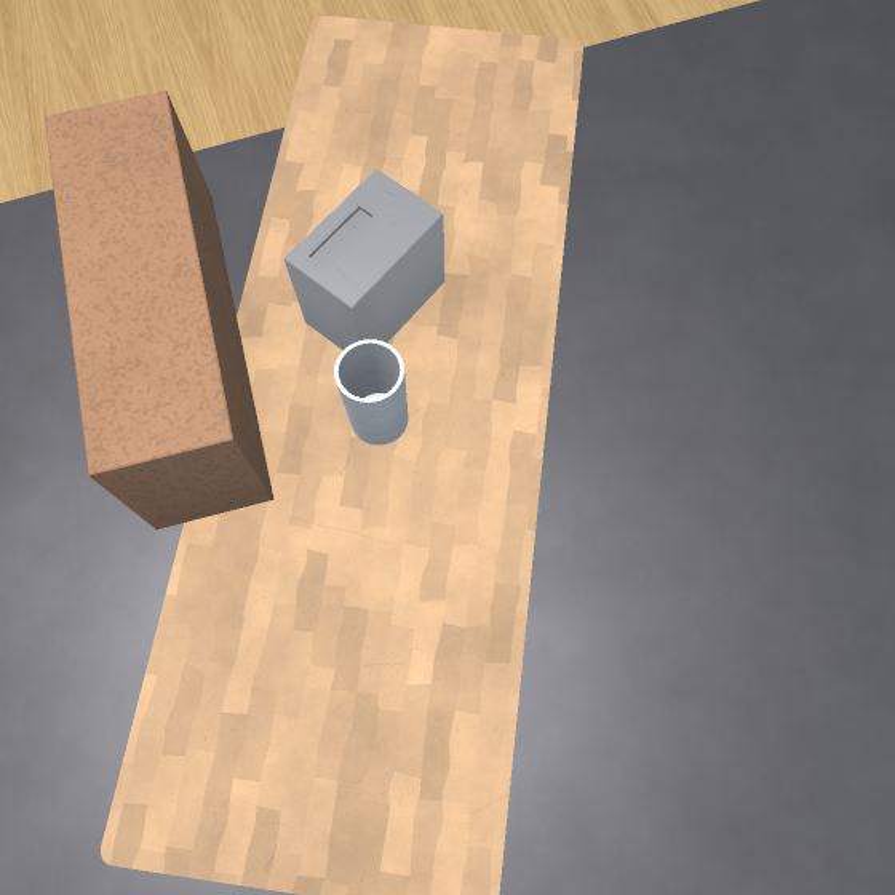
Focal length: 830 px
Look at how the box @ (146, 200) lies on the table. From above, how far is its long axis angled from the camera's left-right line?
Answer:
75°
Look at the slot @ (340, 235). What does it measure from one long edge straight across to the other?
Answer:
0.011 m
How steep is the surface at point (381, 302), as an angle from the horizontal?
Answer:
90°
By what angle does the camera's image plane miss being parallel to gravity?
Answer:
69°
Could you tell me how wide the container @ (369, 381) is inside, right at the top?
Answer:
0.034 m
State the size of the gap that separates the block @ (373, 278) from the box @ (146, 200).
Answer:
0.043 m
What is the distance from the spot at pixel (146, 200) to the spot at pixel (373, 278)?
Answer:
0.132 m
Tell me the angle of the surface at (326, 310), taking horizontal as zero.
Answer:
90°
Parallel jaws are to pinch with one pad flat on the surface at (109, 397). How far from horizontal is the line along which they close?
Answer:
90°
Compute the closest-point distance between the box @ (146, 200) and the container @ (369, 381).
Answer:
0.055 m
